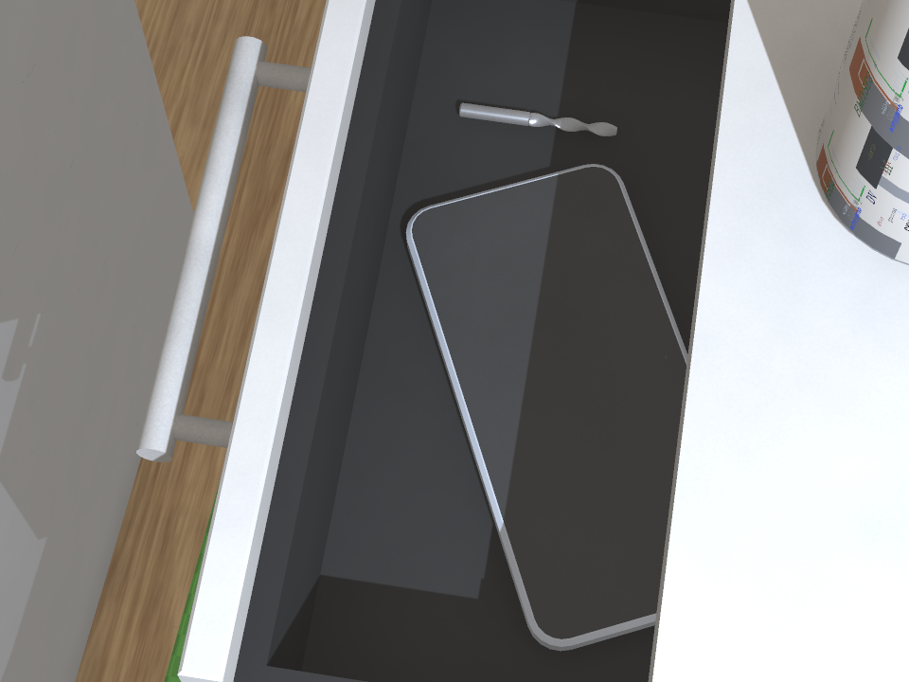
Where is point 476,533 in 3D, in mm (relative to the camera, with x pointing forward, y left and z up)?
(618, -7, -61)

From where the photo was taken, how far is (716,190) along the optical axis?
0.54 metres

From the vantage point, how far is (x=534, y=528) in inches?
24.02

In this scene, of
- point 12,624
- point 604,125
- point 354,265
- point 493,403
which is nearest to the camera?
point 354,265

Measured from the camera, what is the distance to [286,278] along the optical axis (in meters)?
0.55

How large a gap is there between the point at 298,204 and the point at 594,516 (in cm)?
14.0

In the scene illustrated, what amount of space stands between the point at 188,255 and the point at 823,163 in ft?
0.65

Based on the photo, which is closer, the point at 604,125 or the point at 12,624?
the point at 604,125

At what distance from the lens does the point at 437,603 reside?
609 millimetres

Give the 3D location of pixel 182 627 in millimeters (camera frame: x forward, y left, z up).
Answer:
(1113, 156, -164)

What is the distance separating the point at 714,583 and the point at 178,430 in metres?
0.17

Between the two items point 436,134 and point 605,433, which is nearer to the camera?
point 605,433

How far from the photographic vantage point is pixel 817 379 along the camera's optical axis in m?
0.51

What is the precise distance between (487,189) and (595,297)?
5.8 cm

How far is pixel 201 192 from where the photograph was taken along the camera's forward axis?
61.1cm

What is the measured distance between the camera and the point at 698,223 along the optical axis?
2.173 feet

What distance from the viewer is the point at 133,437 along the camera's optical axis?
6.670 ft
